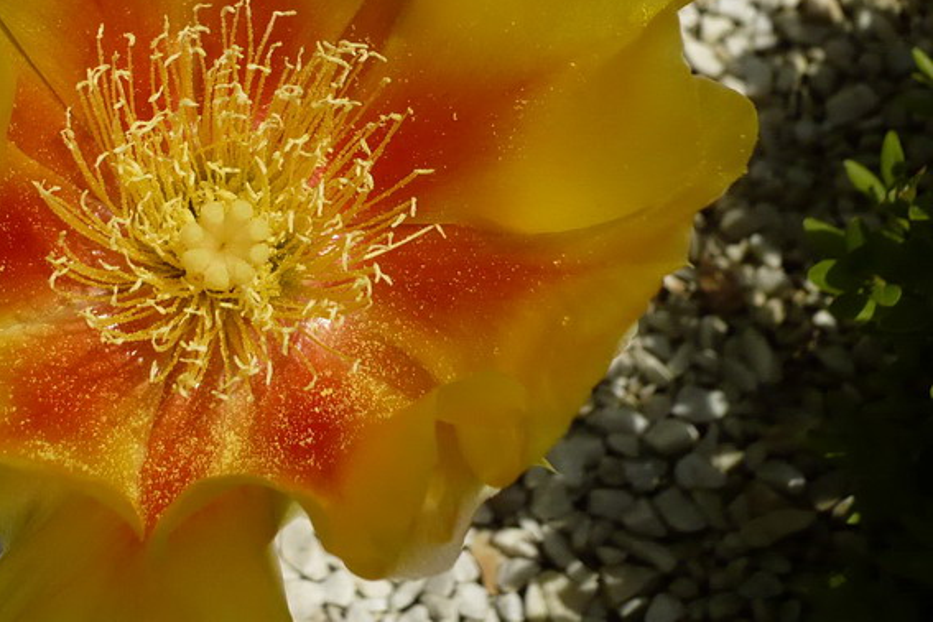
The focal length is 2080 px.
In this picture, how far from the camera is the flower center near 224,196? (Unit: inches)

7.7 inches

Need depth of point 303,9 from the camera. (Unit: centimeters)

19.4 centimeters

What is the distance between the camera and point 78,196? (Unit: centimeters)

19.2 centimeters

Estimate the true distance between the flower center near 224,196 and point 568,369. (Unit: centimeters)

4.3 centimeters

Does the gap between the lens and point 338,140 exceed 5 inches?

Yes

